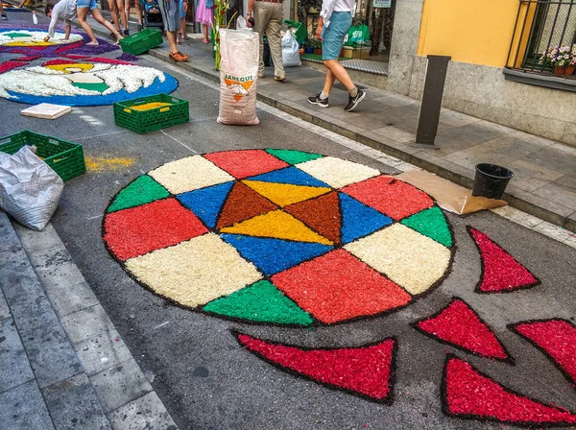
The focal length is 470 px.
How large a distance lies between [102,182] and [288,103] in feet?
13.1

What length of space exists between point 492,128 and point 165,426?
6.66 m

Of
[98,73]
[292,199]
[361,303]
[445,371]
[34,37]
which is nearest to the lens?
[445,371]

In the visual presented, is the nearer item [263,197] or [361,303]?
[361,303]

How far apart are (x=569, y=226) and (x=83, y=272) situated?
448cm

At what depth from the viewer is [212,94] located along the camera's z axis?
897 cm

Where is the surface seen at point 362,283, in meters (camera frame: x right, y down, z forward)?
(0.57, 0.52, 3.59)

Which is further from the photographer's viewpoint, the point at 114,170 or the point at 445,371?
the point at 114,170

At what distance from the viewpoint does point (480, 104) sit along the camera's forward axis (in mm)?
7672

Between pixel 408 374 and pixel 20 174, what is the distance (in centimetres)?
348

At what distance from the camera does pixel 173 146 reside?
6.21 m

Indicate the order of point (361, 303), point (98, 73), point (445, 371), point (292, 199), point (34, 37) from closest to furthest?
point (445, 371) < point (361, 303) < point (292, 199) < point (98, 73) < point (34, 37)

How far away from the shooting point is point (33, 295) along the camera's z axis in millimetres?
3061

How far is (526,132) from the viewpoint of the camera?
7.14 metres

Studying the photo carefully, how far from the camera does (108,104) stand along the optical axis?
26.4ft

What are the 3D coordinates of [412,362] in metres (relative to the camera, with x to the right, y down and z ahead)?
(0.77, 0.91, 2.92)

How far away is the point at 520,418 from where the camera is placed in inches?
101

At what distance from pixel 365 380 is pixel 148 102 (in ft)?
19.3

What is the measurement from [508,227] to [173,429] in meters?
3.67

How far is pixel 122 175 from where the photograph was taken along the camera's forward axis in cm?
530

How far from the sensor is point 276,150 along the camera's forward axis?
20.4 feet

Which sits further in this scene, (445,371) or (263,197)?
(263,197)

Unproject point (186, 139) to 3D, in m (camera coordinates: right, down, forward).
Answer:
(-1.39, -1.04, 6.48)
